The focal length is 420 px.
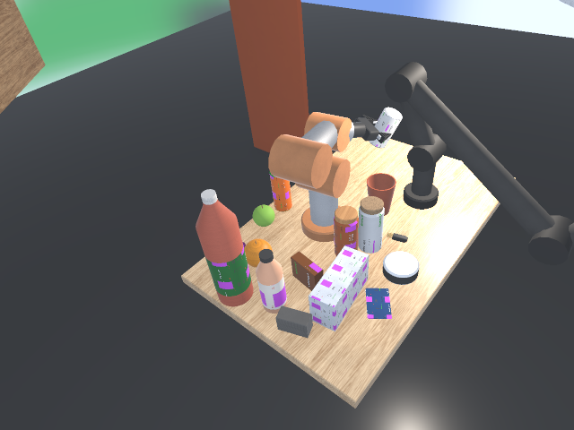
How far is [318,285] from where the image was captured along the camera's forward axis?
915 mm

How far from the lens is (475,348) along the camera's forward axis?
1842 millimetres

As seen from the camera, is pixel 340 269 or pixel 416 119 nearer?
pixel 340 269

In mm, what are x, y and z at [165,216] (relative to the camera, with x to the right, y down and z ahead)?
(-789, 9, 2730)

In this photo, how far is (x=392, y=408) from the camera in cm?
168.2

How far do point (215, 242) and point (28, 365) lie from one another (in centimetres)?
169.6

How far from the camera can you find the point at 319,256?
3.607ft

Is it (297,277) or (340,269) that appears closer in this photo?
(340,269)

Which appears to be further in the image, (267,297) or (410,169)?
(410,169)

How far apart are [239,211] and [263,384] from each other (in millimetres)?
1178

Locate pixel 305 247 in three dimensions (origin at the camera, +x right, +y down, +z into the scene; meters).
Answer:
(0.049, 0.088, 1.129)

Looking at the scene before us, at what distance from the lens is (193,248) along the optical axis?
2480mm

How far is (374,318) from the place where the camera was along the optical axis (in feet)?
3.092

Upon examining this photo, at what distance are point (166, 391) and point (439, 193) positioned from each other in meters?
1.410

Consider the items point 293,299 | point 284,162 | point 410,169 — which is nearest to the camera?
point 284,162

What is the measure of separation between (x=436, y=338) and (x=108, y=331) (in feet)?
5.180

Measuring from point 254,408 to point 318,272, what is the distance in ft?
3.406

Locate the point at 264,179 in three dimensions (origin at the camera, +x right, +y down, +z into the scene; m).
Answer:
(-0.159, -0.247, 2.928)

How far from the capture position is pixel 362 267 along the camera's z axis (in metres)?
0.957

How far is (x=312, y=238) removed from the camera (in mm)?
1140

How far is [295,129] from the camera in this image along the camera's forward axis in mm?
2829

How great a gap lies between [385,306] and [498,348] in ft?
3.848

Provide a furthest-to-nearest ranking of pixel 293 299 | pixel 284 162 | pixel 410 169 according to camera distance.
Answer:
pixel 410 169 → pixel 293 299 → pixel 284 162
